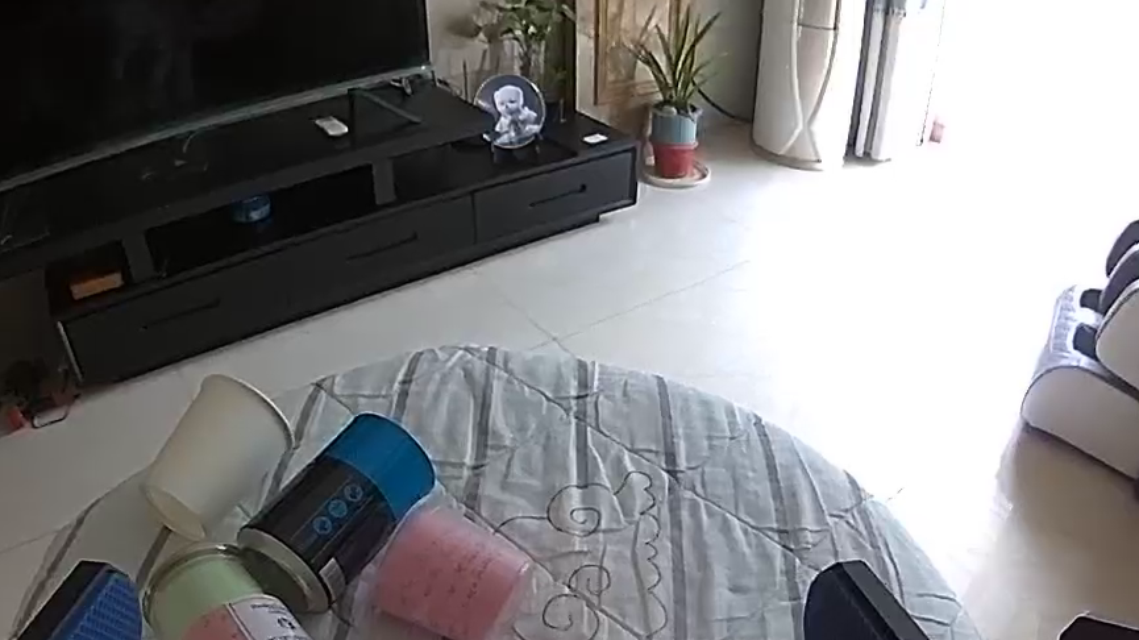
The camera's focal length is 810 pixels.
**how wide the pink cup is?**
The pink cup: about 71mm.

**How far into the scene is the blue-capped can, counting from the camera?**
Roughly 413mm.

